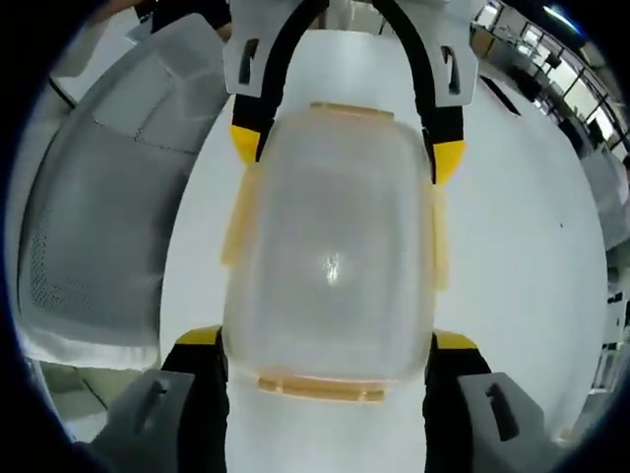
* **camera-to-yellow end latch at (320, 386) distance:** 0.09 meters
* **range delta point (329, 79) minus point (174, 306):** 0.08 meters
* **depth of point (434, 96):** 0.07 meters
